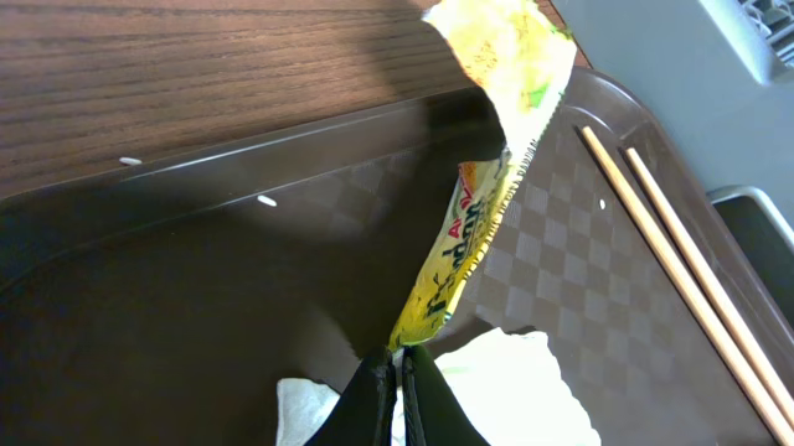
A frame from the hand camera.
For the fingertips to be even with the green-yellow snack wrapper, the arm must advance 7 centimetres.
The left/right displacement of the green-yellow snack wrapper relative to the tool tip is 4 centimetres right.
In this camera frame, the fingers aim at the green-yellow snack wrapper once they move up.
